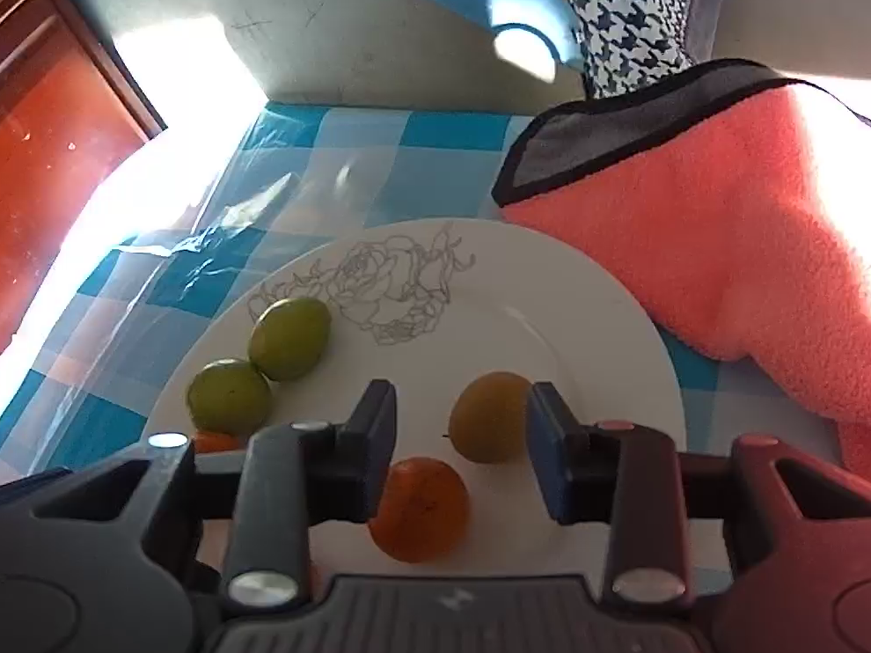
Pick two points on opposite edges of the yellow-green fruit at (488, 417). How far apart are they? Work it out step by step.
True size: about 2.9 cm
Opposite edges: (483, 465), (494, 371)
Apparent size = sqrt((494 - 483)^2 + (465 - 371)^2) = 95 px
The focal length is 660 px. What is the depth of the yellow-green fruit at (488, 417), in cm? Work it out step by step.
Depth = focal length * true size / apparent size = 660 * 2.9 / 95 = 20.1 cm
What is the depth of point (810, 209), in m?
0.192
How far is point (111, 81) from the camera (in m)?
0.425
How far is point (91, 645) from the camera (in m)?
0.043
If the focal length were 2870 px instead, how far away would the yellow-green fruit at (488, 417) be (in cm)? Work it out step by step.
Depth = focal length * true size / apparent size = 2870 * 2.9 / 95 = 87.6 cm
